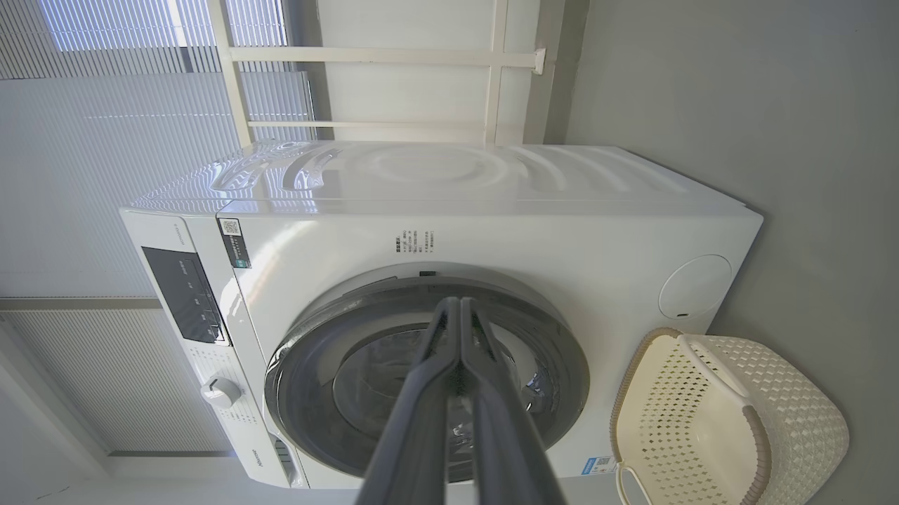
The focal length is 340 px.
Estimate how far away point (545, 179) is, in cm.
50.0
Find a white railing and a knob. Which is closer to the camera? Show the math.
White railing: pixel (491, 58), depth ≈ 98.4 cm
Knob: pixel (220, 390), depth ≈ 49.7 cm
Comparison: 49.7 < 98.4
Closer: knob
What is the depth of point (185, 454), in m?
1.799
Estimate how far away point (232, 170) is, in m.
0.512
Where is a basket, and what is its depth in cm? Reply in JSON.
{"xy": [732, 433], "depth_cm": 49.6}
